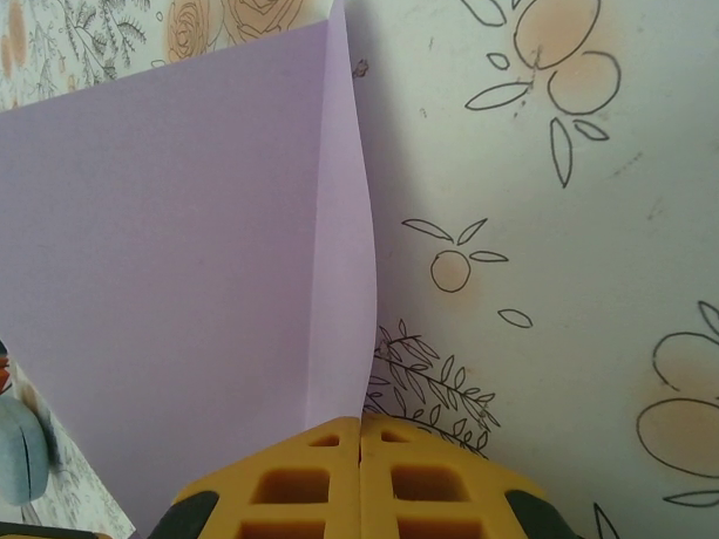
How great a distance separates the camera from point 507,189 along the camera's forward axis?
0.249 feet

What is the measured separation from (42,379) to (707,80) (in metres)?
0.121

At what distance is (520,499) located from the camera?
61mm

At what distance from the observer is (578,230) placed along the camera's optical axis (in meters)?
0.069

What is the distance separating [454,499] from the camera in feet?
0.232

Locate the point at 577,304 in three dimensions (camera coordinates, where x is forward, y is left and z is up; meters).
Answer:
(0.071, -0.033, -0.005)

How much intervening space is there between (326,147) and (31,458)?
391mm

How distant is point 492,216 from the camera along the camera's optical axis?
3.09 inches

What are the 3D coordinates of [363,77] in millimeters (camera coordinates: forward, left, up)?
(95, -1, 39)

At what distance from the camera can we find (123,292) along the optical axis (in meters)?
0.092

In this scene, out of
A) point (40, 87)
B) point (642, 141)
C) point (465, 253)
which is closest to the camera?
point (642, 141)

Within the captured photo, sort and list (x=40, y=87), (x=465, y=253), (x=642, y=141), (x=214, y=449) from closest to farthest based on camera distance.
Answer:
(x=642, y=141) → (x=465, y=253) → (x=214, y=449) → (x=40, y=87)

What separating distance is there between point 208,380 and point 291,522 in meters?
0.051

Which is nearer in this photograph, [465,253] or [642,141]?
[642,141]

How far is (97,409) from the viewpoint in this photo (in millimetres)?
98

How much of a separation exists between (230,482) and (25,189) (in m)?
0.064

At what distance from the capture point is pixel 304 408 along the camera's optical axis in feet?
0.362

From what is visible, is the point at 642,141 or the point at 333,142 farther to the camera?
the point at 333,142

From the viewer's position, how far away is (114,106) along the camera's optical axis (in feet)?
0.278

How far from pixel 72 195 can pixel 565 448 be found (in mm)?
98

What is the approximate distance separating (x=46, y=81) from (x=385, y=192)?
25.2 centimetres

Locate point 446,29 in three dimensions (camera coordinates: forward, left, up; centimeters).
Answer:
(8.0, -1.5, 4.2)

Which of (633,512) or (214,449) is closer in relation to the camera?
(633,512)
